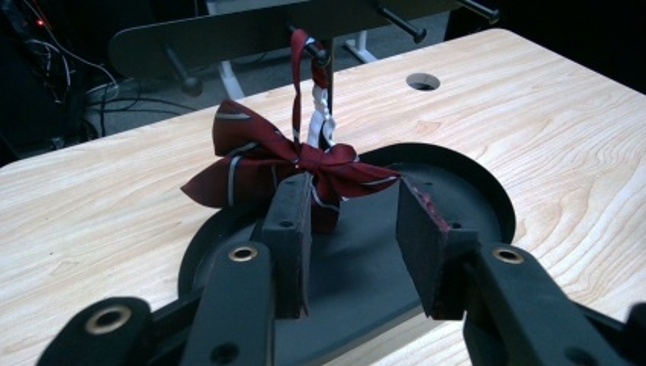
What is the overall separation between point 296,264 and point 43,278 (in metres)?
0.323

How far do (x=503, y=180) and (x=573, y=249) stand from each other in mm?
92

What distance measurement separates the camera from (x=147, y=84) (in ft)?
5.524

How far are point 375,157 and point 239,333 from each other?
1.016ft

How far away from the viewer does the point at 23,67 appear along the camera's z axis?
3.681 ft

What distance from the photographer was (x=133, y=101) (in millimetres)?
1591

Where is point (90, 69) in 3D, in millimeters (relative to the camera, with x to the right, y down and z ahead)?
(-1144, -561, 1612)

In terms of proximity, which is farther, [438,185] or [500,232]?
[438,185]

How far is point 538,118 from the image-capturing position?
1.405 feet

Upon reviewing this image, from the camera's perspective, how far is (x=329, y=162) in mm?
225

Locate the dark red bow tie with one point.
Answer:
[294, 163]

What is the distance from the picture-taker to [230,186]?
240 mm

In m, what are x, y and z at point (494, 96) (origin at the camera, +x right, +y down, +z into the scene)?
(0.240, -0.122, 0.463)

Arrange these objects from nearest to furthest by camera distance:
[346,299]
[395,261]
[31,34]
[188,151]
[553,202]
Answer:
[346,299]
[395,261]
[553,202]
[188,151]
[31,34]

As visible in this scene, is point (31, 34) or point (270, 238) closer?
point (270, 238)

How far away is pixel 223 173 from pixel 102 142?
267mm

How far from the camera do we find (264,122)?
20.3 centimetres

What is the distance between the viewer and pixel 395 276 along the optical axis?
0.925 ft
